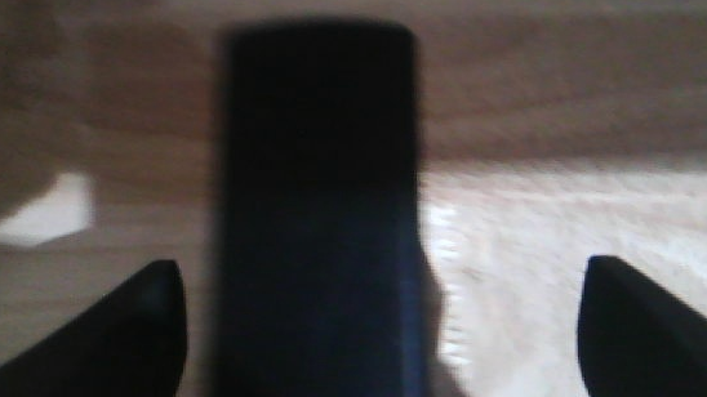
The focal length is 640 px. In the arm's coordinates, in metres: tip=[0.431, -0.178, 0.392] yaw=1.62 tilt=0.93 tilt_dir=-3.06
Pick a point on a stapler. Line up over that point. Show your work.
Stapler: pixel (316, 249)
Going straight down, the gripper lands at: (382, 306)
Error right in the image: about -0.013 m
Error up in the image: about 0.010 m
Image right, in the arm's axes = (cos(yaw), sin(yaw)) = (cos(1.62), sin(1.62)) = (-0.049, 0.999)
Image up, in the arm's axes = (-sin(yaw), cos(yaw)) = (-0.999, -0.049)
Move = error right * image right + error up * image up = -0.013 * (-0.049, 0.999) + 0.010 * (-0.999, -0.049) = (-0.009, -0.013) m
Target = tip + move = (0.431, -0.178) + (-0.009, -0.013) = (0.422, -0.191) m
Distance to move = sqrt((-0.009)^2 + (-0.013)^2) = 0.016 m
Already lined up (within 0.02 m)? 0.016 < 0.02, so yes
